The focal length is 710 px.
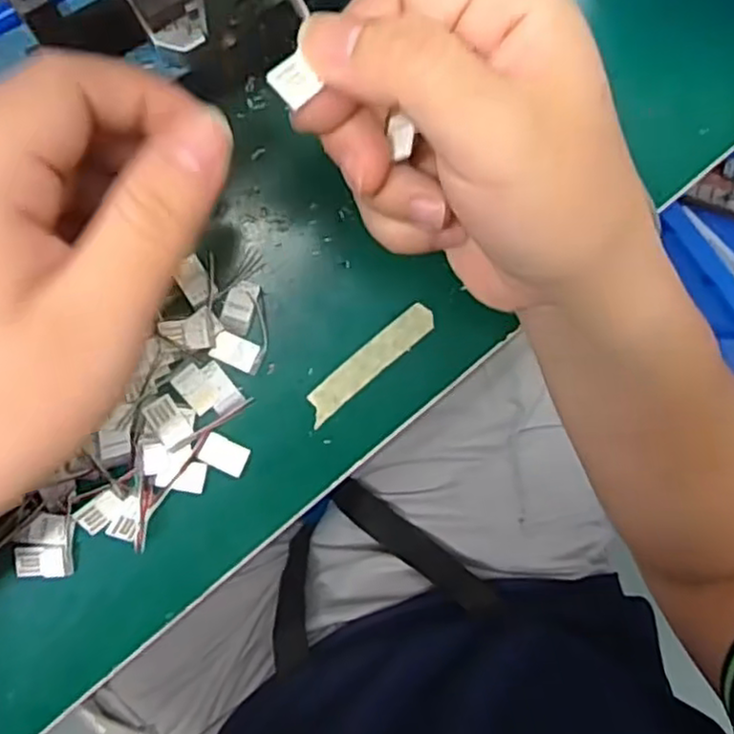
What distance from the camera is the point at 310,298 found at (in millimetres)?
282

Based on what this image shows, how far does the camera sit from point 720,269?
24.97 inches

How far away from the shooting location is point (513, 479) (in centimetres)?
48.0

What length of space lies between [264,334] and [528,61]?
14.1cm

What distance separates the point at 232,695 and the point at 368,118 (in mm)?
419

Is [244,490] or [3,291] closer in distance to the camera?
[3,291]

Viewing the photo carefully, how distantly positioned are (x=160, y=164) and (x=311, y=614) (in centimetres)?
37.0

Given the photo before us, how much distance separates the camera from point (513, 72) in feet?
0.624

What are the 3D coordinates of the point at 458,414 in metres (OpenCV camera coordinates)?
(0.063, 0.032, 0.487)

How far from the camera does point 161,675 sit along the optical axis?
1.583ft

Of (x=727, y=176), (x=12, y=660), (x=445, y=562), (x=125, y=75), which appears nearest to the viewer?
(x=125, y=75)

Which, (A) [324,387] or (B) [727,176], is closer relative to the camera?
(A) [324,387]

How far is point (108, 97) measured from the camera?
18.2cm

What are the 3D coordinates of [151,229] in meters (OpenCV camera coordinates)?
(-0.053, -0.034, 0.176)

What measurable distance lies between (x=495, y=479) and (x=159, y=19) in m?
0.355

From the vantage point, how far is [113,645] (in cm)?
27.6

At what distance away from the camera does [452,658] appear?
1.358ft

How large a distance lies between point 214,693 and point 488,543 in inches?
8.43

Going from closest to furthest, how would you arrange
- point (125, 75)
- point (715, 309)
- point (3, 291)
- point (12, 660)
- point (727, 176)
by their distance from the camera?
1. point (3, 291)
2. point (125, 75)
3. point (12, 660)
4. point (715, 309)
5. point (727, 176)

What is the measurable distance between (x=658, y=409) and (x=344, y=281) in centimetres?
12.9

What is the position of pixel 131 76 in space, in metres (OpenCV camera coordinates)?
(-0.062, -0.076, 0.187)

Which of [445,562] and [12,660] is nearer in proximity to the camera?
[12,660]

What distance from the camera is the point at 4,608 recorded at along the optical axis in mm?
267
